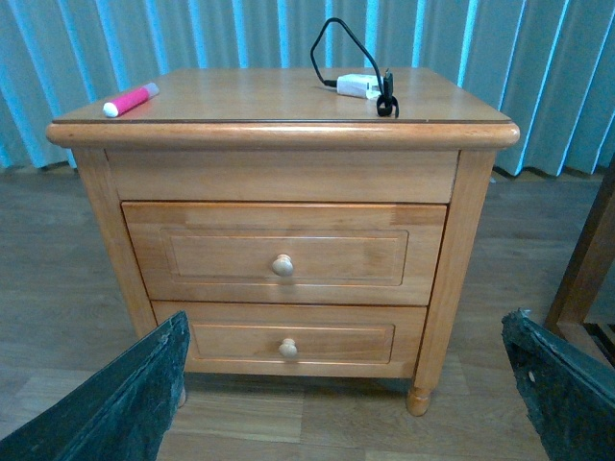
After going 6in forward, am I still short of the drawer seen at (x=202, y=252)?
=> Yes
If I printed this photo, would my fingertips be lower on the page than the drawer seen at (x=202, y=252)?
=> Yes
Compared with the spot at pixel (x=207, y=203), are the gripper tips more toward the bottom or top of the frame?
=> Bottom
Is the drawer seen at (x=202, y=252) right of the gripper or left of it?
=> left
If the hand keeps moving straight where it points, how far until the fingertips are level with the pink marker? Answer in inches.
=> 14.7
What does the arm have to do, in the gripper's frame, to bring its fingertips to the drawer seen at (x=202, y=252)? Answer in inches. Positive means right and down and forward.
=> -5.5, 7.2, 12.6
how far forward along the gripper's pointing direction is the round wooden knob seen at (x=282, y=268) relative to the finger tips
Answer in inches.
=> 11.7
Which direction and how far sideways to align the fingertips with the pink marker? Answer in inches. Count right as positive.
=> -8.3
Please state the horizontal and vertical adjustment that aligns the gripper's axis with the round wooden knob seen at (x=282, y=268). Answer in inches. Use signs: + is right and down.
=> -1.5, 7.5
